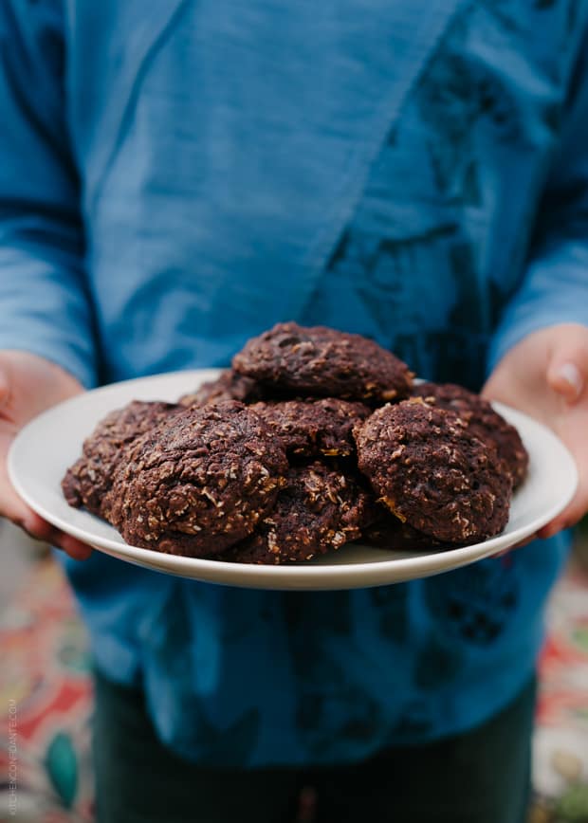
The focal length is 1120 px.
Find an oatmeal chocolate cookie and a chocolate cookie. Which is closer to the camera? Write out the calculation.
Oatmeal chocolate cookie: pixel (323, 364), depth ≈ 51.6 cm
Chocolate cookie: pixel (199, 480), depth ≈ 46.1 cm
Depths: 46.1 < 51.6
Closer: chocolate cookie
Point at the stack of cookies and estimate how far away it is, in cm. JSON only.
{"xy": [301, 459], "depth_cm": 49.9}
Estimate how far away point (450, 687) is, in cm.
61.1
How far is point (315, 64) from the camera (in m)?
0.564
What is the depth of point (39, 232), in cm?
64.9
